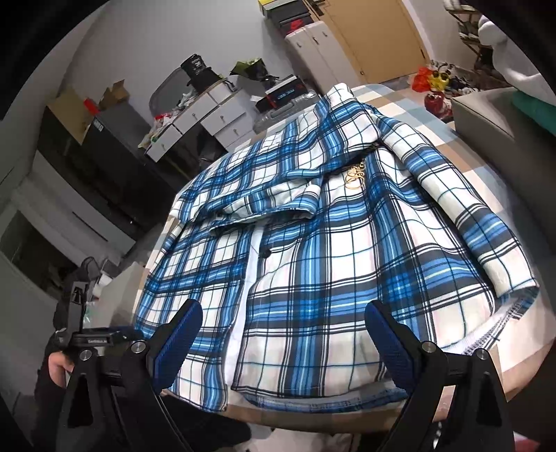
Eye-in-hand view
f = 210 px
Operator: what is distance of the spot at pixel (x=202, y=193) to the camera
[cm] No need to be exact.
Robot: 40cm.
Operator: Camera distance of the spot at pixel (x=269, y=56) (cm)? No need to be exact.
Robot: 127cm.
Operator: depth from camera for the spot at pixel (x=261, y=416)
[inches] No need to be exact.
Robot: 5in.
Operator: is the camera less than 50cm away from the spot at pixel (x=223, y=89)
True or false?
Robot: False.
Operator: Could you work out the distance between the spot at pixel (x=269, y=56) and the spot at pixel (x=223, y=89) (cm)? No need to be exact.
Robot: 54cm.
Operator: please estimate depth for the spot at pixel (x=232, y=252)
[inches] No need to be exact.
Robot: 11in.
